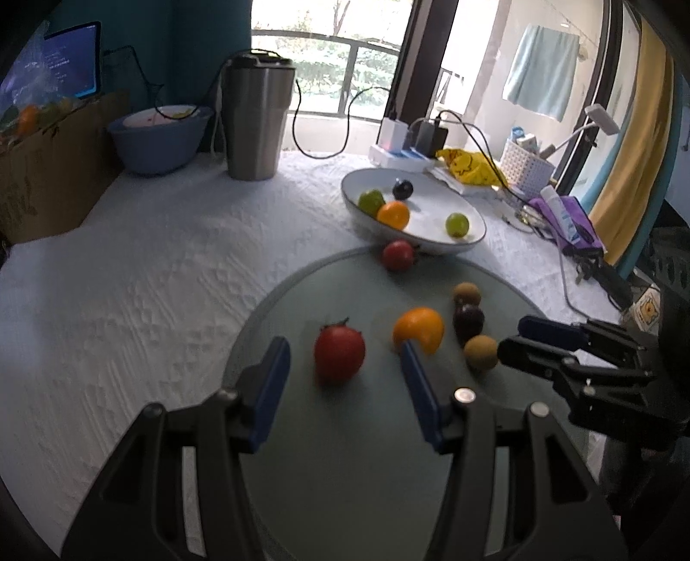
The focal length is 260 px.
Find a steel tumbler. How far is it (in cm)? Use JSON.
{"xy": [256, 121], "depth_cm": 25.3}
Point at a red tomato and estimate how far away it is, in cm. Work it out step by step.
Pixel: (339, 352)
Endpoints: (337, 322), (342, 384)
Span in the image = √((342 - 337)² + (384 - 322)²) = 62 px
Real span ≈ 3.6 cm
Depth = focal length × real span / span in the image = 260 × 3.6 / 62 = 15.1 cm
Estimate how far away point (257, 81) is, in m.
0.22
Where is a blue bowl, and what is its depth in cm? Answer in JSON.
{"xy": [158, 138], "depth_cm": 22.9}
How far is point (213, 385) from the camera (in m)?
0.13
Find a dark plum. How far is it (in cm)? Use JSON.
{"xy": [468, 320], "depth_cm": 18.0}
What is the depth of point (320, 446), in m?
0.12
